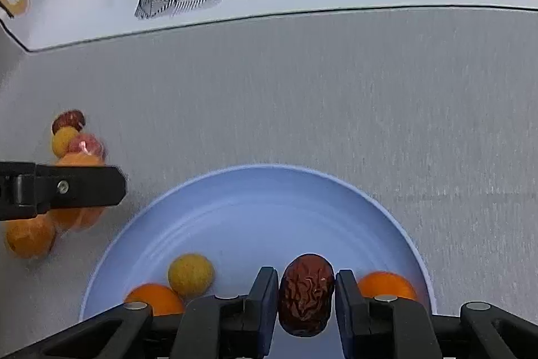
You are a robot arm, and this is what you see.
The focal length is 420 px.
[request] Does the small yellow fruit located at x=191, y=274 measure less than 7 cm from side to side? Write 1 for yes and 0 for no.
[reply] 1
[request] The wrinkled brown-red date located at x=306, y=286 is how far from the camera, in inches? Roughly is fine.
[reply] 5 in
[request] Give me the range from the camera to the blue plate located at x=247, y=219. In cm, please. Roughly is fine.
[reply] 26 cm
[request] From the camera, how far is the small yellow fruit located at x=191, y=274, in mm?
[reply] 229 mm
